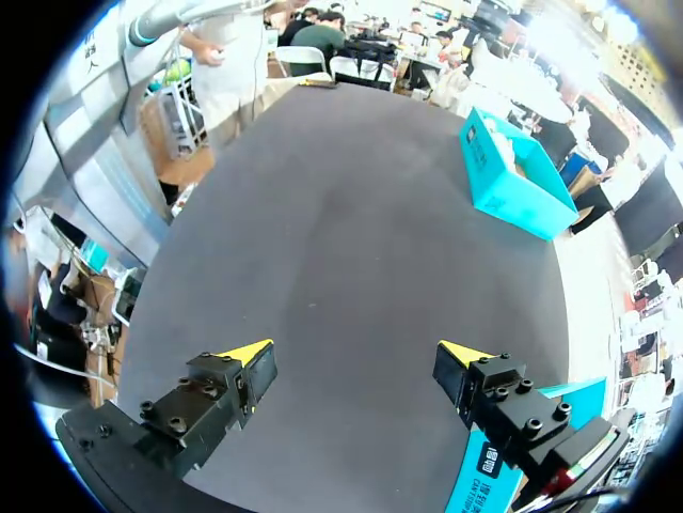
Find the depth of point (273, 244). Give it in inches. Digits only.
14.4

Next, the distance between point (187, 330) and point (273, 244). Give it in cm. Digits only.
21.4

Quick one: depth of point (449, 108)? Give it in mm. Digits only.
949

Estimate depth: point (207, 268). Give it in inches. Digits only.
12.9

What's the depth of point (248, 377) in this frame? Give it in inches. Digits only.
3.1

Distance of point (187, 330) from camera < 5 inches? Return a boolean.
false

